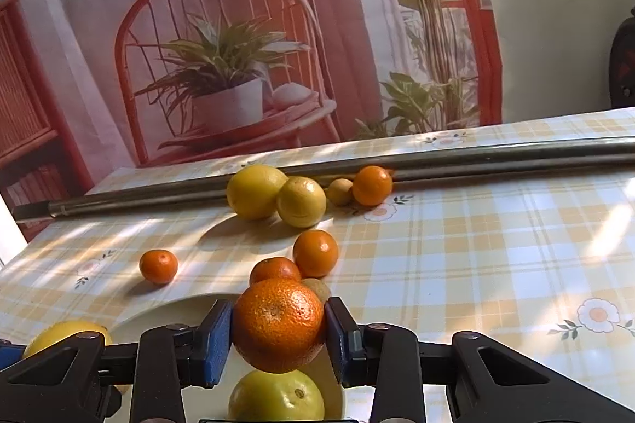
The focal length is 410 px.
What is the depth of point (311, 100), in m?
0.81
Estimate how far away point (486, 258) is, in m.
0.27
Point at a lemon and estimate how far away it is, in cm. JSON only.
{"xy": [253, 189], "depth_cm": 38.3}
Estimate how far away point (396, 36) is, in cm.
79.9
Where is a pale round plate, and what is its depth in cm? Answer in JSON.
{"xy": [201, 401], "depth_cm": 22.5}
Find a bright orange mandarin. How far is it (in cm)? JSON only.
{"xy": [277, 320], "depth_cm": 12.1}
